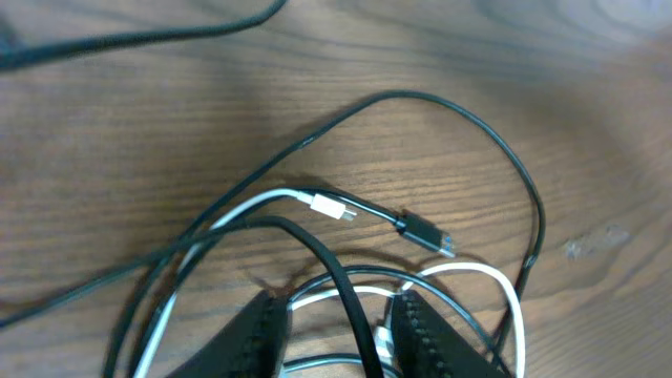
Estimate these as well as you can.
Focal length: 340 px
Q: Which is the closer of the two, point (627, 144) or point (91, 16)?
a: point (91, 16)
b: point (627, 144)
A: a: point (91, 16)
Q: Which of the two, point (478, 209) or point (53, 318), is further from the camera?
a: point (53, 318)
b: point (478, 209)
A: b: point (478, 209)
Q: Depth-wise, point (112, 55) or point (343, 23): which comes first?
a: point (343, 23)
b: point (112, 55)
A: b: point (112, 55)
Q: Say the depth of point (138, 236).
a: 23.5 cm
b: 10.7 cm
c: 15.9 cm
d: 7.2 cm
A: c: 15.9 cm
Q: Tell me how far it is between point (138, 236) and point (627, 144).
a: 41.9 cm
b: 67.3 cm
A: a: 41.9 cm
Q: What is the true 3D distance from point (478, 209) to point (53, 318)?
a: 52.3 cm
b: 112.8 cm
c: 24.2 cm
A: c: 24.2 cm
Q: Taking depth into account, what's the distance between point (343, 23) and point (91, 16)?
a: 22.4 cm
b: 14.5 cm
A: b: 14.5 cm
